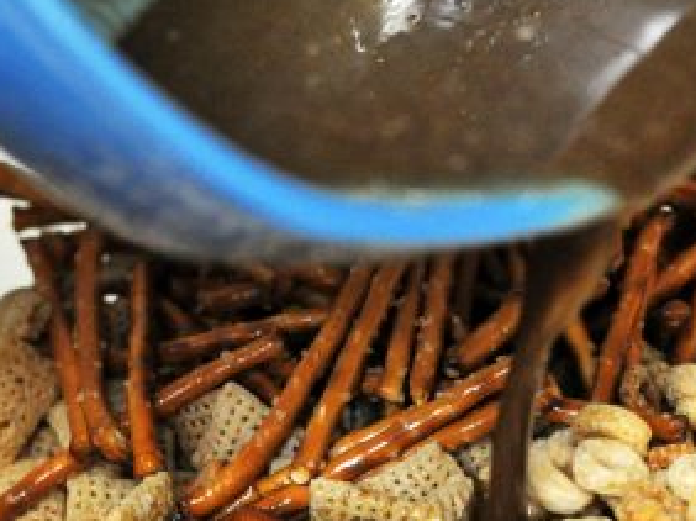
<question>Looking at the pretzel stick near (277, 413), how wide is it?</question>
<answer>0.2 in</answer>
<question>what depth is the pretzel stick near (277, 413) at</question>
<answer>17.3 in</answer>
